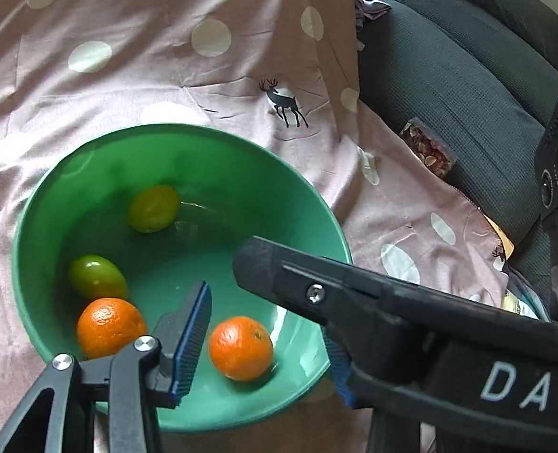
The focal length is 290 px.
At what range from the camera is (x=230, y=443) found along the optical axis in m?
0.145

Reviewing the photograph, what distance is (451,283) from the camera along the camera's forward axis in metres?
0.351

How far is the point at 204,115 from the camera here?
0.339 metres

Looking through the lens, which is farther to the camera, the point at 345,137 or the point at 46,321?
the point at 345,137

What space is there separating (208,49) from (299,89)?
166mm

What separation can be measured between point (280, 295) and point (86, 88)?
1.255ft

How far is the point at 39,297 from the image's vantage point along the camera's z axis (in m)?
0.114

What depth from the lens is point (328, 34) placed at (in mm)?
455

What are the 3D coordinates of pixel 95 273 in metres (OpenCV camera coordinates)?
(-0.115, 0.031, 0.156)

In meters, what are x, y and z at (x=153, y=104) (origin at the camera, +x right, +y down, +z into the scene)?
(-0.160, -0.156, 0.322)

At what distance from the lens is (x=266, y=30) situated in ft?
1.321

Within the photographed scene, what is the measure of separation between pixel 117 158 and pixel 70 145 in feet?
0.367

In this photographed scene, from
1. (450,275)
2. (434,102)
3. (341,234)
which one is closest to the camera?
(341,234)

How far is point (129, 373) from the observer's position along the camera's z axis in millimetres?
61

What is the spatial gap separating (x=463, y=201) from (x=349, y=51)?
0.372 m

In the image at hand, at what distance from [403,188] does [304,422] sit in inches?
16.55

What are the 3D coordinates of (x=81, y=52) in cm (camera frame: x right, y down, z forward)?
(-28.1, -24.7, 28.7)

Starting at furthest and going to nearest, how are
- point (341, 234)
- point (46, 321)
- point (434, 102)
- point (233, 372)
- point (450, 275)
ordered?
point (434, 102)
point (450, 275)
point (341, 234)
point (233, 372)
point (46, 321)

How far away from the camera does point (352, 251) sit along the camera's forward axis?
31.0 cm

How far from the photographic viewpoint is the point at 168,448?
0.129m

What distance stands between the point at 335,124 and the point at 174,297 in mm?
397

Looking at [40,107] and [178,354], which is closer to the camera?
[178,354]

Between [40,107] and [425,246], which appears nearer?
[40,107]
